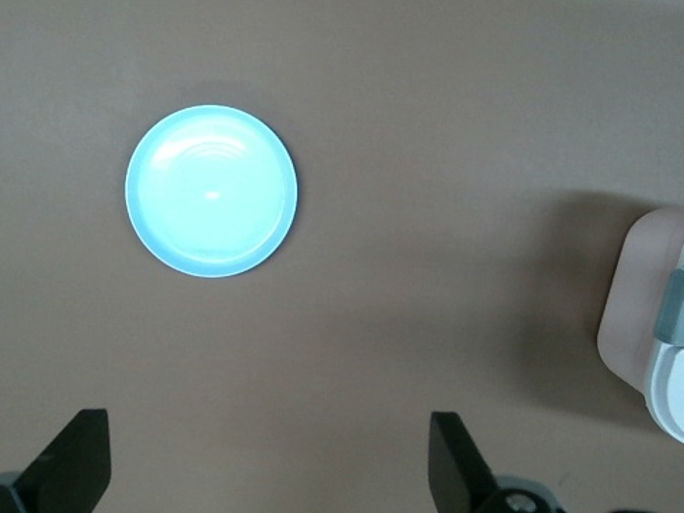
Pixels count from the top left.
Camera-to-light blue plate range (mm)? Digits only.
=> 597
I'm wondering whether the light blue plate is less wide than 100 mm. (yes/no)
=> No
